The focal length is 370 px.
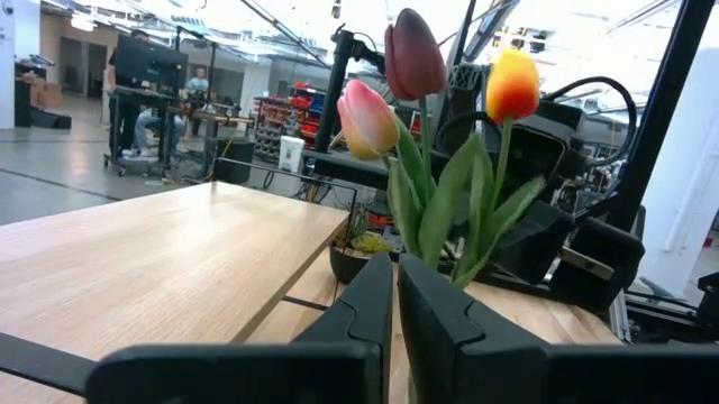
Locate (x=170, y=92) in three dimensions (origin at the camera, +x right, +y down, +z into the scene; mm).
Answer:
(-1890, -1111, 3548)

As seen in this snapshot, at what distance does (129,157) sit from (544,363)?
4.498 m

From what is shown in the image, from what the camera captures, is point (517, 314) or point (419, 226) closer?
point (419, 226)

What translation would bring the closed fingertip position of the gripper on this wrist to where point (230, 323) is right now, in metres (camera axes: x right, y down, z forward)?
(-0.080, 0.044, 0.083)

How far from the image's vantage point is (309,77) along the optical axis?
415.2 centimetres

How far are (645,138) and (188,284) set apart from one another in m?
0.744

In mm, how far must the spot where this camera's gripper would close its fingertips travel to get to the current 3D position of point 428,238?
116

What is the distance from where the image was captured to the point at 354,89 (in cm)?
19.3

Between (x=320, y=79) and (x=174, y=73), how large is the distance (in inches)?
59.00

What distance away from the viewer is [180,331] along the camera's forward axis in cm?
17.8

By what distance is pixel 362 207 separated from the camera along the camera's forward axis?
2.265 ft

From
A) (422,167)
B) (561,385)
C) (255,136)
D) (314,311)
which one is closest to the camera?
(561,385)

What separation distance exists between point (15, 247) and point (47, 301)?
7.4 cm

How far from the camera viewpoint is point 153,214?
32.1 cm

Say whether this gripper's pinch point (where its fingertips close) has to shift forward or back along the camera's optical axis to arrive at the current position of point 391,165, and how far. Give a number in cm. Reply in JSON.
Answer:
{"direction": "forward", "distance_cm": 10.2}

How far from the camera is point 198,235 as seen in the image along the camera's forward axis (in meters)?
0.300

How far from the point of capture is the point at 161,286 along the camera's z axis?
0.698 ft

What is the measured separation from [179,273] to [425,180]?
0.166 metres

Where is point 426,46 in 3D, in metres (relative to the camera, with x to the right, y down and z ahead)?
(0.032, -0.079, 0.181)

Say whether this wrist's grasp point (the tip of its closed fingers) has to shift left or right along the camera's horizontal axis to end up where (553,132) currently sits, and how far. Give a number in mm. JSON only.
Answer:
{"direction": "right", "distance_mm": 124}

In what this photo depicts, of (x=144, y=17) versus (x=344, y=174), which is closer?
(x=344, y=174)

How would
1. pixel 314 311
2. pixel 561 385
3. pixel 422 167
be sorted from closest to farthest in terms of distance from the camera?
pixel 561 385 → pixel 422 167 → pixel 314 311

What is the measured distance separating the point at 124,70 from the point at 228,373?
4.170 meters

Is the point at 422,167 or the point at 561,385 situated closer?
the point at 561,385

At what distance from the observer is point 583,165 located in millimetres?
262

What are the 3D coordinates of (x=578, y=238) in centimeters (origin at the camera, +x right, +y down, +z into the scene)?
(15.4, 2.3, 25.8)

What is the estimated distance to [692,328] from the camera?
72.6 cm
